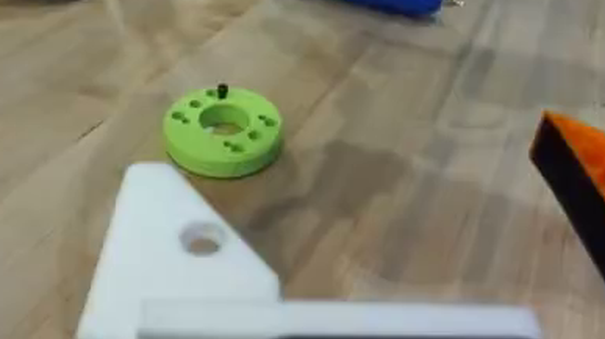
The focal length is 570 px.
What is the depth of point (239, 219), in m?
0.373
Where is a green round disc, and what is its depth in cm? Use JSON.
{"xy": [221, 128], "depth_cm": 44.1}
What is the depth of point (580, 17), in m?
0.642
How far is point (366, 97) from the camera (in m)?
0.491
